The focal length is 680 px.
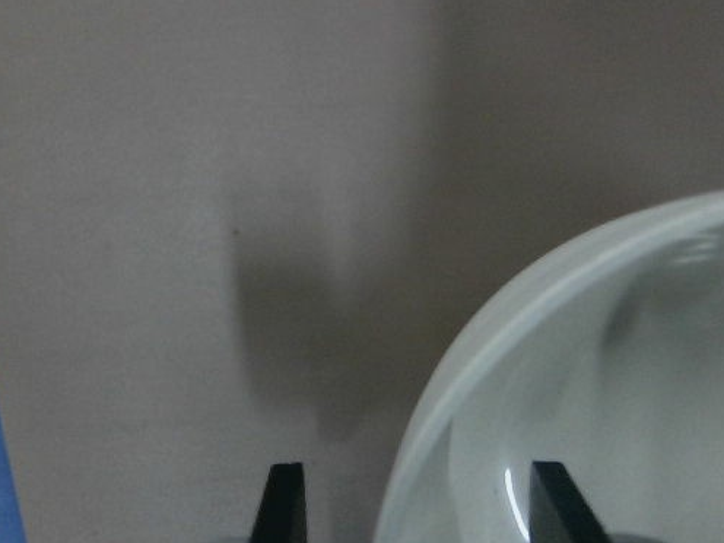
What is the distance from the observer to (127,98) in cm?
16.6

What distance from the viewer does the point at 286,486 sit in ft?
0.450

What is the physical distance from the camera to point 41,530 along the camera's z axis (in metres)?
0.196

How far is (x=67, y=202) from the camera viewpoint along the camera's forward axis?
17.2cm

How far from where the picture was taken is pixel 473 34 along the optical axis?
0.536 feet

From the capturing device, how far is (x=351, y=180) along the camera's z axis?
0.564 feet

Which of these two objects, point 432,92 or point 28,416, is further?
point 28,416

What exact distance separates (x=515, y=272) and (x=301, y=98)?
71 millimetres

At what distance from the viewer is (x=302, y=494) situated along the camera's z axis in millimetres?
144

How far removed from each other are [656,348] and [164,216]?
135 millimetres

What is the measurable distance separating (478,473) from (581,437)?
0.031 meters

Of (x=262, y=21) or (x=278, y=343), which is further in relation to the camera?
(x=278, y=343)

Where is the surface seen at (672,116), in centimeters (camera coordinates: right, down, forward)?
(7.8, -3.9, 16.9)

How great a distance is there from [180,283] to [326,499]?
74 mm

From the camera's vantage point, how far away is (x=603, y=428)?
0.186 metres

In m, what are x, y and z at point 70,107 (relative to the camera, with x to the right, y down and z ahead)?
(-0.072, -0.041, 0.167)

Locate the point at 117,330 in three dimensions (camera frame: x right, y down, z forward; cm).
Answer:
(-6.5, 1.6, 18.1)

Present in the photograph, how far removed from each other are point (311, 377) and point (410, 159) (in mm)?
64

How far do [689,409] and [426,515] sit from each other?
0.079 m

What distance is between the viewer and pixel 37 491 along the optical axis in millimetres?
193
